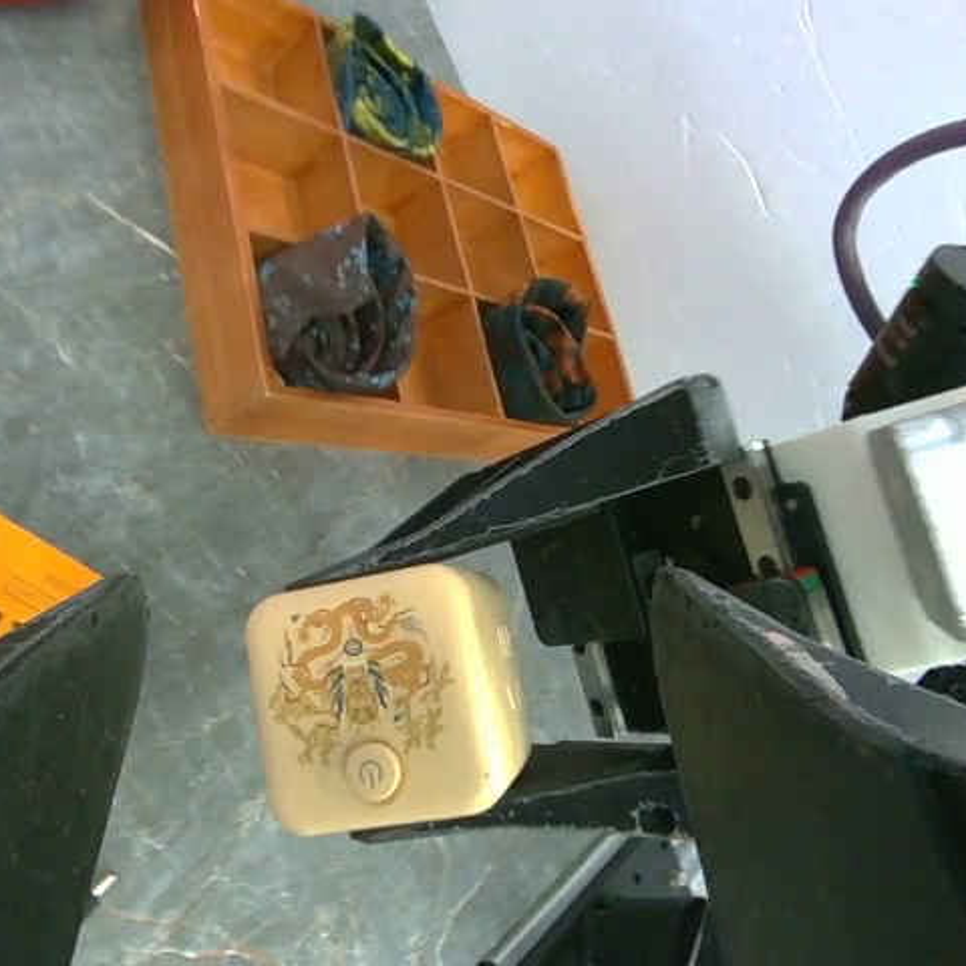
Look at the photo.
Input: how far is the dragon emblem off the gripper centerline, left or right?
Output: 1.2 centimetres to the left
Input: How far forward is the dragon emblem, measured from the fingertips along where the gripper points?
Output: about 1.2 centimetres
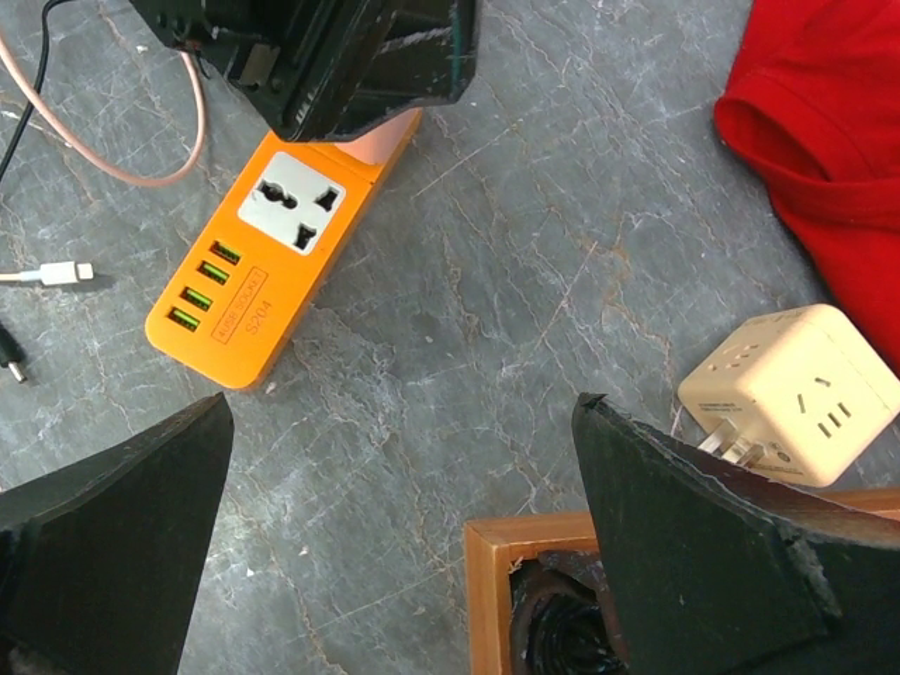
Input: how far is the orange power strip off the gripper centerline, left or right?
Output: 6.6 centimetres to the left
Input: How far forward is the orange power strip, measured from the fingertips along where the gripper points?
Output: about 7.3 centimetres
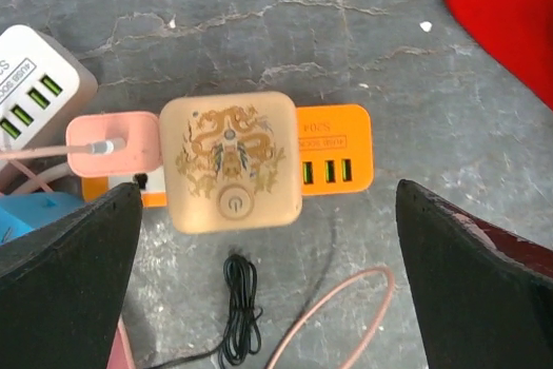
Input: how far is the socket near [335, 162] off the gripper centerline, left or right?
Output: 3.7 centimetres to the right
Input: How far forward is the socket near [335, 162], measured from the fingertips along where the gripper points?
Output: about 6.8 centimetres
